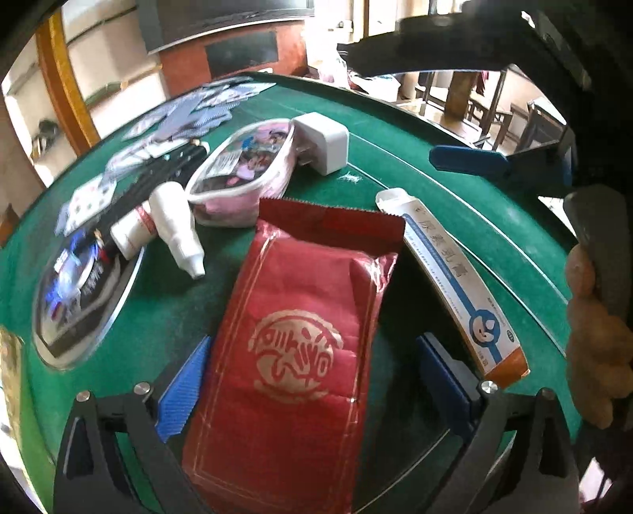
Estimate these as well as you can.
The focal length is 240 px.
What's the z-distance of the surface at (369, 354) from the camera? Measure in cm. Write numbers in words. Ten centimetres.
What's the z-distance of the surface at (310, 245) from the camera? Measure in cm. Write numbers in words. Thirteen centimetres.
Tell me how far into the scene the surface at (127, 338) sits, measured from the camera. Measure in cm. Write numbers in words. Twelve centimetres.
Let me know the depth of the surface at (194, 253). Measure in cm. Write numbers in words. Thirteen centimetres.
